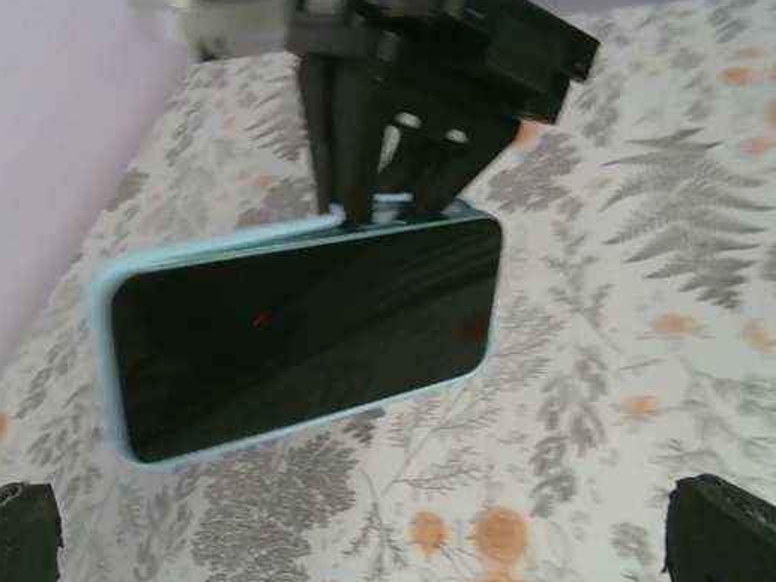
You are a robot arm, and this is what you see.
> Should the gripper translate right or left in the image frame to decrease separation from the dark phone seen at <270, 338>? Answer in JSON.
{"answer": "left"}
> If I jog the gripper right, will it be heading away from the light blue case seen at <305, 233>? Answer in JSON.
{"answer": true}
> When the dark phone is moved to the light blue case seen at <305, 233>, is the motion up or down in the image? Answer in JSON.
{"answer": "up"}
